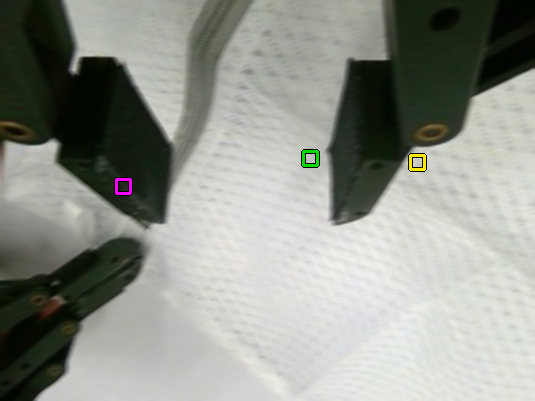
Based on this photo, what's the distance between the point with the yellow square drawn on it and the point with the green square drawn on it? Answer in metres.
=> about 0.042 m
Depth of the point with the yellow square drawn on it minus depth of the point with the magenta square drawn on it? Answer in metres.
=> about 0.053 m
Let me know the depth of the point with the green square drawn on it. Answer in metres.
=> about 0.152 m
